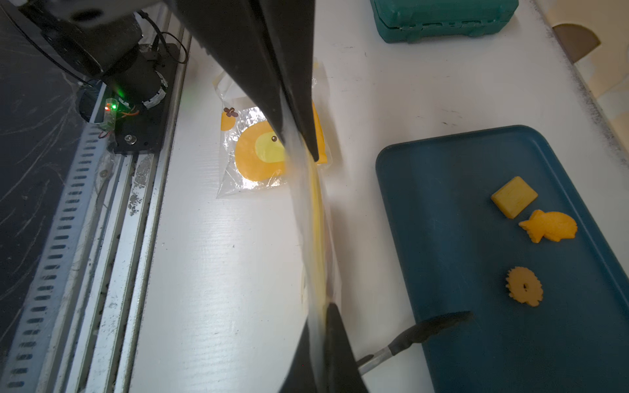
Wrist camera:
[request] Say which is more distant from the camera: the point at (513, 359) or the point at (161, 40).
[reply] The point at (161, 40) is the farther one.
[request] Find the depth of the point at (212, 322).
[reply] The depth is 25.5 cm.
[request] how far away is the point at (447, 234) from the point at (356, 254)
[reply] Best guess: 12.2 cm.
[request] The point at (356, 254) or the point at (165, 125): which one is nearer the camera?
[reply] Pretty sure it's the point at (356, 254).
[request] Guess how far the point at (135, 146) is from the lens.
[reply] It's roughly 31.6 cm from the lens.
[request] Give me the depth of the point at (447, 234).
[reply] Looks like 28.7 cm.
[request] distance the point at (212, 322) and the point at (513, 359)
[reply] I'd say 34.2 cm.
